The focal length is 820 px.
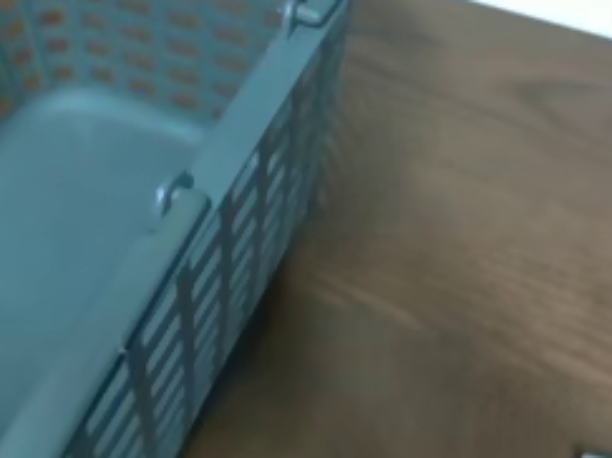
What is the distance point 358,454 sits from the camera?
0.487 metres

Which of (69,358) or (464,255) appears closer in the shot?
(69,358)

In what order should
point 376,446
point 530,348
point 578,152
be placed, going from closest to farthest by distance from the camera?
1. point 376,446
2. point 530,348
3. point 578,152

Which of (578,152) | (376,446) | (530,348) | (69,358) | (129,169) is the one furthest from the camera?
(578,152)

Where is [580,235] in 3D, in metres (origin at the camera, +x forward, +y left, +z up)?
(0.586, -0.197, -0.004)

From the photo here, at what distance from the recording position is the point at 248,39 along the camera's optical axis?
518 mm

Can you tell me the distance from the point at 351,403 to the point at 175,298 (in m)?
0.235

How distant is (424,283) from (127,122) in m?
0.245

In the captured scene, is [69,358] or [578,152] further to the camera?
[578,152]

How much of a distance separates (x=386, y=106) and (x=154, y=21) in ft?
0.677

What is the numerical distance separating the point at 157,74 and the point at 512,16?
1.116 ft

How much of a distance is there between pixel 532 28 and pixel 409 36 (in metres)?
0.112

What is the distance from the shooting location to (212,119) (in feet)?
1.918

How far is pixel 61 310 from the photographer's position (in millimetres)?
511

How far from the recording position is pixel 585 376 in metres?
0.521

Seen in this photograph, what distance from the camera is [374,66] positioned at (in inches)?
27.03

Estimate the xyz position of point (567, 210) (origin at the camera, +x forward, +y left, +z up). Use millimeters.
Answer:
(600, -193, 14)

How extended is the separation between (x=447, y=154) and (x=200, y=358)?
1.004 feet

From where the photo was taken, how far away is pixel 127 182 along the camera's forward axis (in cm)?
57.1

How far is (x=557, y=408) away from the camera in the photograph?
507mm

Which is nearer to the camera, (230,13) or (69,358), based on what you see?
(69,358)

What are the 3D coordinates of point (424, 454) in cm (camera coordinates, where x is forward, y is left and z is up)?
(48.8, -7.1, -13.4)

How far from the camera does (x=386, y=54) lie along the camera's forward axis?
0.696 metres
